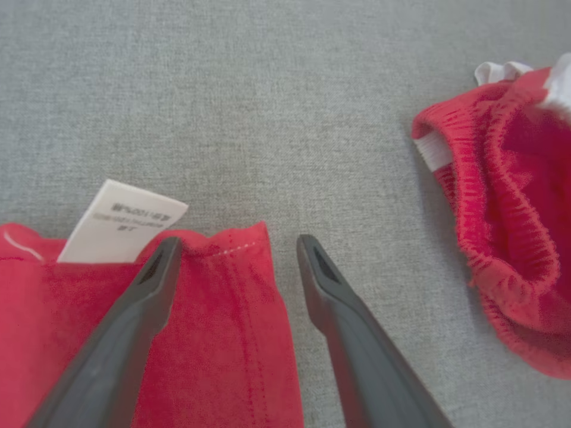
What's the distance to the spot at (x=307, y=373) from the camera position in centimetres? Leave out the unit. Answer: 10
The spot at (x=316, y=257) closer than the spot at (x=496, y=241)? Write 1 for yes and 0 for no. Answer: 1
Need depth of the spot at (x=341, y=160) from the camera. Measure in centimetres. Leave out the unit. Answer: 12
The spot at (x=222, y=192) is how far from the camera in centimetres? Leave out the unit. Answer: 11
